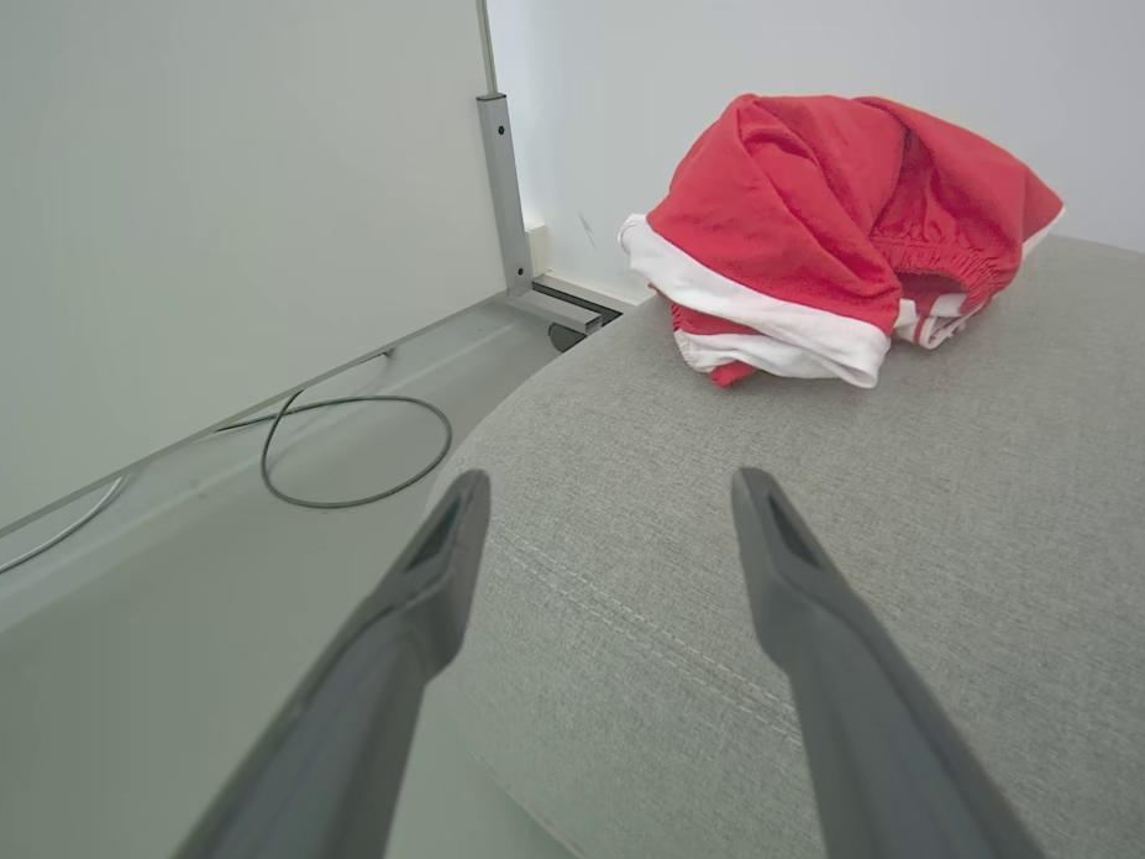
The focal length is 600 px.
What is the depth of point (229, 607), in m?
0.623
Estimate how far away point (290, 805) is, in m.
0.056
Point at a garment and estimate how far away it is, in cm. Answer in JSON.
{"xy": [847, 224], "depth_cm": 25.7}
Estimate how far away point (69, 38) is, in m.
0.511
